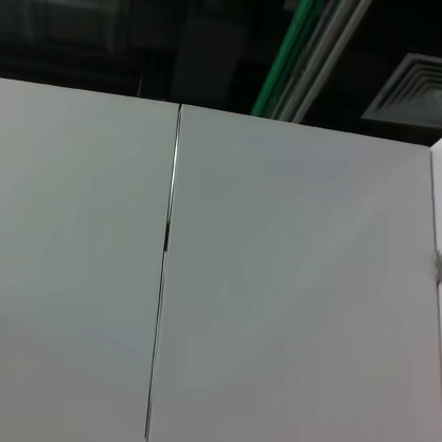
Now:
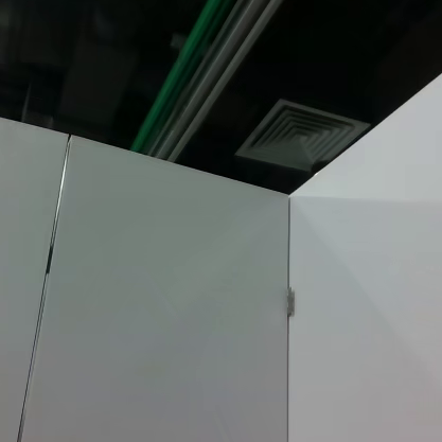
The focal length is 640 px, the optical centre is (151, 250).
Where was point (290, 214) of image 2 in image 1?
[433, 169]
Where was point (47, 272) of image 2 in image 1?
[165, 250]
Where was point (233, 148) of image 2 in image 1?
[359, 111]
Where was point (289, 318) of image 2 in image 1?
[439, 285]
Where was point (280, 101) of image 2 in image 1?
[408, 55]
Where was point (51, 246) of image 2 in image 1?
[167, 222]
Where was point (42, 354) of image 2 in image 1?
[166, 333]
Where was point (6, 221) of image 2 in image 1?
[121, 198]
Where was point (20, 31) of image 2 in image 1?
[129, 15]
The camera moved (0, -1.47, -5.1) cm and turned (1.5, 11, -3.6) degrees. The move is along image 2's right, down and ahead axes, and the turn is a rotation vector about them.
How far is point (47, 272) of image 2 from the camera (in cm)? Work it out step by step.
Same point in image 1: (165, 250)
Lens distortion: small
Corrected for the turn = (165, 250) rotated by (-1.5, -11, 3.6) degrees = (41, 264)
Parallax in y = 264 - 272 = -8 px, too small to triangulate
Estimated depth ≈ 91.8 cm
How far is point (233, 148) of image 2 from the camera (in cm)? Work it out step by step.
Same point in image 1: (359, 111)
Lens distortion: small
Corrected for the turn = (359, 111) rotated by (-1.5, -11, 3.6) degrees = (236, 143)
Parallax in y = 143 - 148 = -5 px, too small to triangulate
Estimated depth ≈ 384.2 cm
